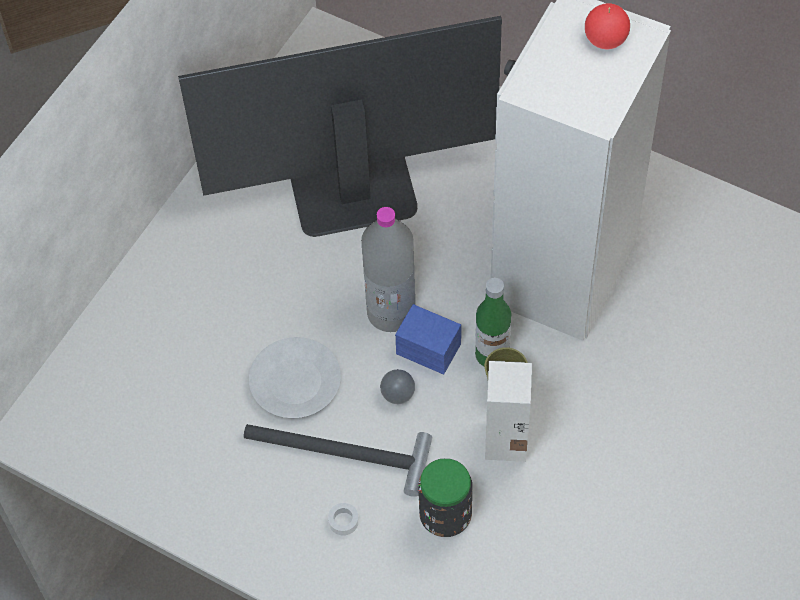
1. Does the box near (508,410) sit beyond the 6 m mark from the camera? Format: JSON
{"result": false}
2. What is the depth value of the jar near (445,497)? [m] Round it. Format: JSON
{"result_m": 2.8}
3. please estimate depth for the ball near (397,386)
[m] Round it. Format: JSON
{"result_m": 3.0}
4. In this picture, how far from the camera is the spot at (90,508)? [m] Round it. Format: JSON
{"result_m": 3.0}
